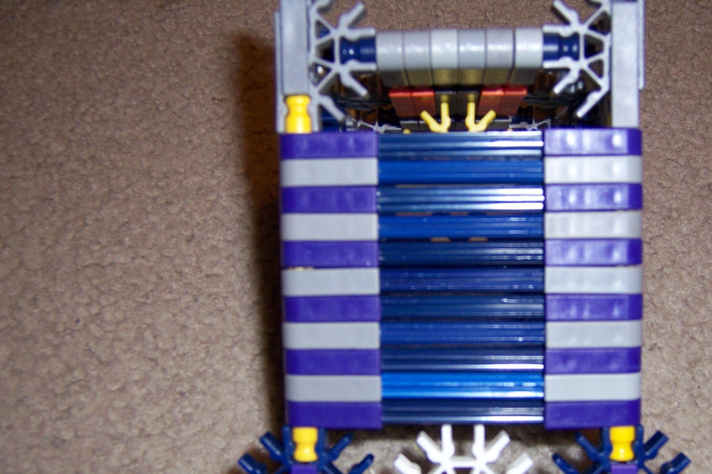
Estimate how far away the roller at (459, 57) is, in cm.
18.6
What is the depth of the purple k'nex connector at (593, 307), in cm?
18.7
